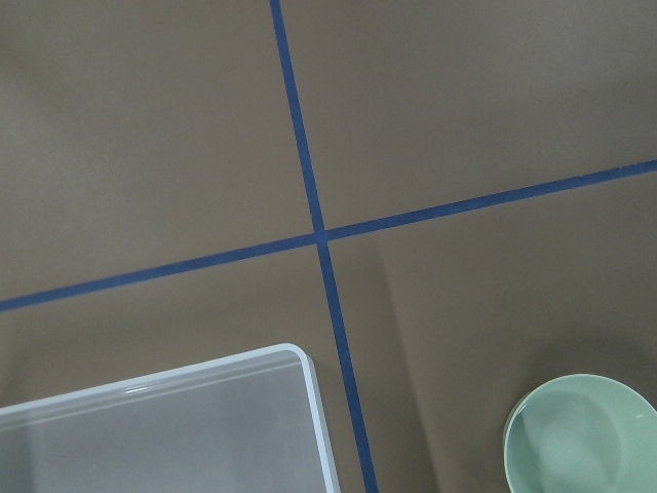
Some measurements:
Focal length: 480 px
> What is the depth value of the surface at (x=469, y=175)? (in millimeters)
425 millimeters
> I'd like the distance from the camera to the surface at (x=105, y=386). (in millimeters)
398 millimeters
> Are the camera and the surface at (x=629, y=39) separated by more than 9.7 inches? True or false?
true
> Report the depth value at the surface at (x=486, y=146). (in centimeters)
42.9 centimeters
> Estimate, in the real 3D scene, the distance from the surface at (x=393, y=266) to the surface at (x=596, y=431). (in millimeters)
207 millimeters
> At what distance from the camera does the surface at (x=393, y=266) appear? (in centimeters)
41.5 centimeters
